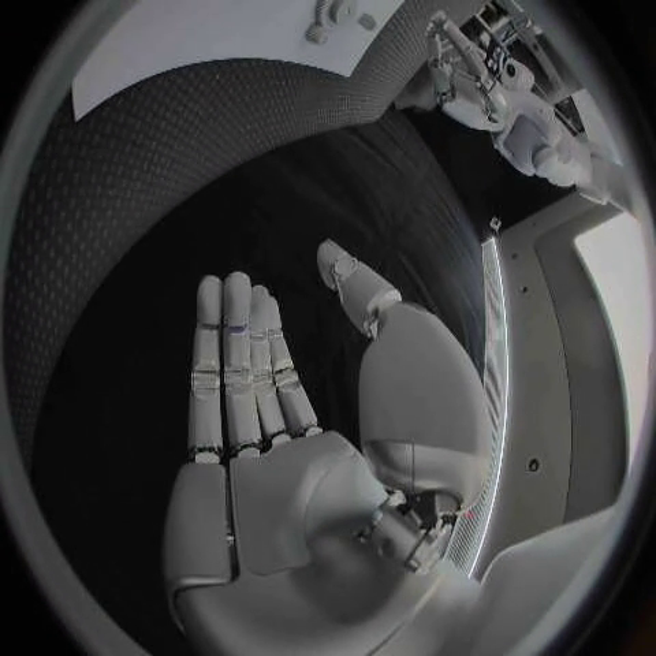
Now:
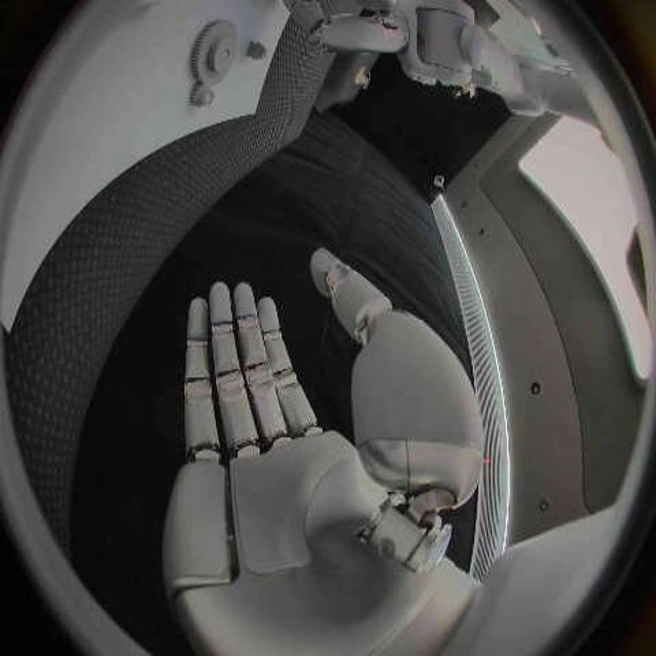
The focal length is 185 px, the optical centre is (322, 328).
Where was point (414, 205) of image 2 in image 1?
[466, 236]
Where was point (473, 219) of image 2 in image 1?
[519, 274]
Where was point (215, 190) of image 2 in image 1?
[295, 130]
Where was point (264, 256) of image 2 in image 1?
[316, 219]
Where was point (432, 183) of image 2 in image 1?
[488, 223]
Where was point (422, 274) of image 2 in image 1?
[458, 304]
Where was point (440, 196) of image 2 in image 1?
[493, 238]
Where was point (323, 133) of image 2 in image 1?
[394, 131]
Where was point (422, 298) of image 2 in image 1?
[452, 327]
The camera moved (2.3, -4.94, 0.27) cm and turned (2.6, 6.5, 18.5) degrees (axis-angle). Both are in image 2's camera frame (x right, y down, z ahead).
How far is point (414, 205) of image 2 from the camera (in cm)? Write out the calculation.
Same point in image 1: (466, 236)
Lens distortion: too large to triangulate
Depth by eye ≈ 193.9 cm
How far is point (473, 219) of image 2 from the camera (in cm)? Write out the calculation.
Same point in image 1: (519, 274)
Lens distortion: too large to triangulate
Depth by eye ≈ 173.7 cm
